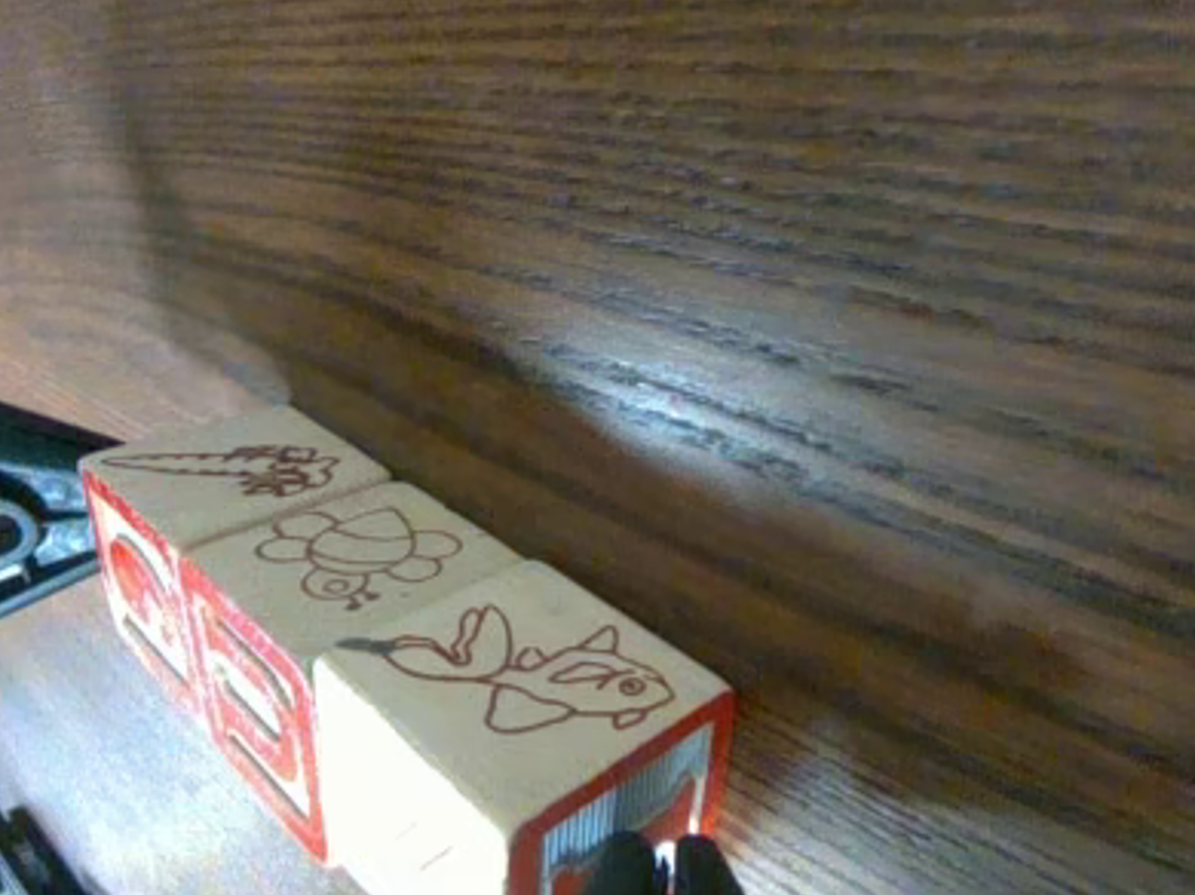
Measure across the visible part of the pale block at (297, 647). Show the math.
Actual size ≈ 4.0 cm
Edges: (229, 758), (399, 485)
Size in pixels = √((399 − 229)² + (758 − 485)²) = 322 px
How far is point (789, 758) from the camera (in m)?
0.098
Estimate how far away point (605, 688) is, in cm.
9.7
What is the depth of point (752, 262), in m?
0.083
